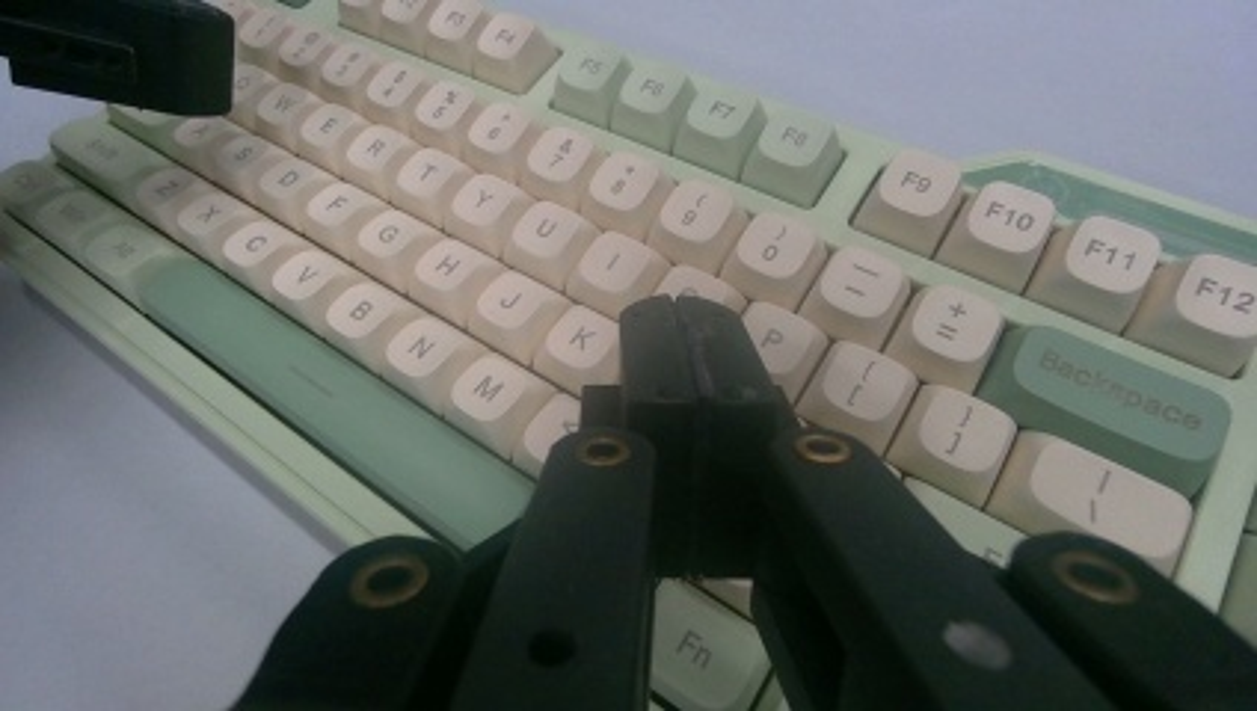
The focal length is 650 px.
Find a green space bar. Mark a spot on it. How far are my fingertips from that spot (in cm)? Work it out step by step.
Where the fingertips would meet: pixel (678, 392), depth: about 11.2 cm
Green space bar: pixel (431, 469), depth: about 12.5 cm
Forward = object depth - fingertip depth = 12.5 - 11.2 = 1.3 cm
Right of the fingertips: about -4.7 cm
Down from the fingertips: about 1.6 cm
Total distance = sqrt(forward^2 + right^2 + down^2) = sqrt(1.3^2 + (-4.7)^2 + 1.6^2) = 5.1 cm
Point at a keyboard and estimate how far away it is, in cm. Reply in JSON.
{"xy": [354, 259], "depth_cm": 15.5}
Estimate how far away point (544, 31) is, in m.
0.183
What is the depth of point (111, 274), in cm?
15.7
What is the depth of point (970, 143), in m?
0.192
